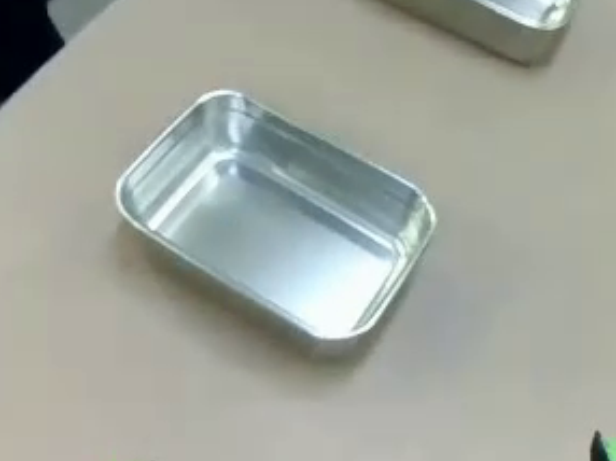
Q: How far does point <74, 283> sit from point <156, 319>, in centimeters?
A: 6.4 cm.
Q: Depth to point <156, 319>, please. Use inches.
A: 19.7 in.
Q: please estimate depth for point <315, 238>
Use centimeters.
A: 54.7 cm.
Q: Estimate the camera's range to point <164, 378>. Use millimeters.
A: 480 mm.
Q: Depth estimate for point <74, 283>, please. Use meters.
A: 0.511 m.
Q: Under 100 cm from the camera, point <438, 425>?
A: Yes.
